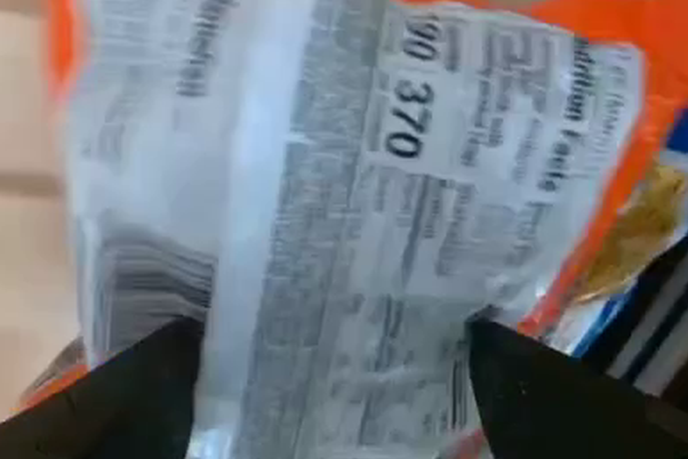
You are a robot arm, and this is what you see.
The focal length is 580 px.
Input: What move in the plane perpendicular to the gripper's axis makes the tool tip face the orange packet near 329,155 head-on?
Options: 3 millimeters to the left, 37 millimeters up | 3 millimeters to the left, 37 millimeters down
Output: 3 millimeters to the left, 37 millimeters up
